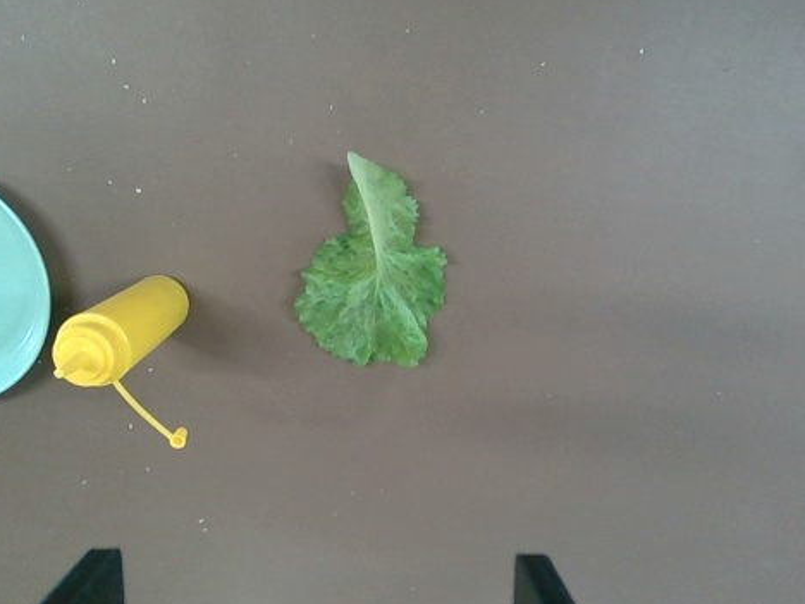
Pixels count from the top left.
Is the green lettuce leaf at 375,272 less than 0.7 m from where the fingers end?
Yes
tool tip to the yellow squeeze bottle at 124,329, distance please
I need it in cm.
29.5
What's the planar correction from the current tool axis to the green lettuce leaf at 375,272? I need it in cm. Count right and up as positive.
1.9, 6.0
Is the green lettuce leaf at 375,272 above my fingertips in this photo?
Yes
